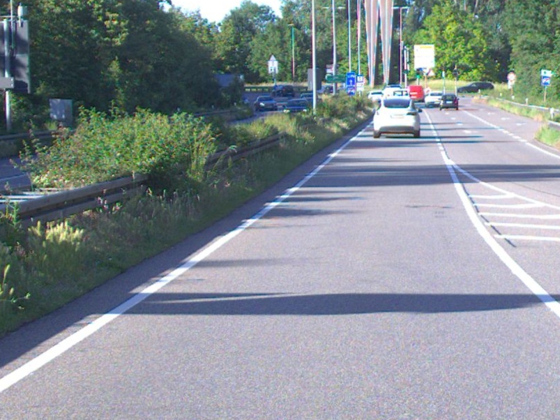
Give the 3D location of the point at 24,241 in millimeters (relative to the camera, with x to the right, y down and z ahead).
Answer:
(-2169, 269, 20519)

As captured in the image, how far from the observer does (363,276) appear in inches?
929

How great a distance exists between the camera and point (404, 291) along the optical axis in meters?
21.6

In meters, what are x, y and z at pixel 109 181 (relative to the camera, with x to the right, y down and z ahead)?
(-2.13, -0.35, 30.11)

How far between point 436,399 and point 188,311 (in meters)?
5.95

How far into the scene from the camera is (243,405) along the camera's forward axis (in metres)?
13.1

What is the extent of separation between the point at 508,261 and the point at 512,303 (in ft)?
18.3

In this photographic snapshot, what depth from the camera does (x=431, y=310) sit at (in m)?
19.4

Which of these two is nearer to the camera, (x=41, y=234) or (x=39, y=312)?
(x=39, y=312)

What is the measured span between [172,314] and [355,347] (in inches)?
120

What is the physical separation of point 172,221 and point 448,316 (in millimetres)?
11142

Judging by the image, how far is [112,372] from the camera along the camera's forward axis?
587 inches

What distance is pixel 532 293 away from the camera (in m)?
21.4

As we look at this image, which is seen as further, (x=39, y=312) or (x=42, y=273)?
(x=42, y=273)

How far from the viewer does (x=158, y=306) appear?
20.0 metres

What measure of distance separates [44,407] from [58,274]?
8562 mm

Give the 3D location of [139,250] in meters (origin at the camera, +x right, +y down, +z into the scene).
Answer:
(-1.54, 0.44, 26.27)

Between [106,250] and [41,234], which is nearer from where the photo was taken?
[41,234]

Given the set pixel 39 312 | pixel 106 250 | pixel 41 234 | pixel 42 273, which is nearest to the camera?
pixel 39 312

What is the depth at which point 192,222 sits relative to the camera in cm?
3217

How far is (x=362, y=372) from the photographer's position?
14.8 meters

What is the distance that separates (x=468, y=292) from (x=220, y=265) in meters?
4.07

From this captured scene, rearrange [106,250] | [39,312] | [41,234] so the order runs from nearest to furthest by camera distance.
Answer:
1. [39,312]
2. [41,234]
3. [106,250]
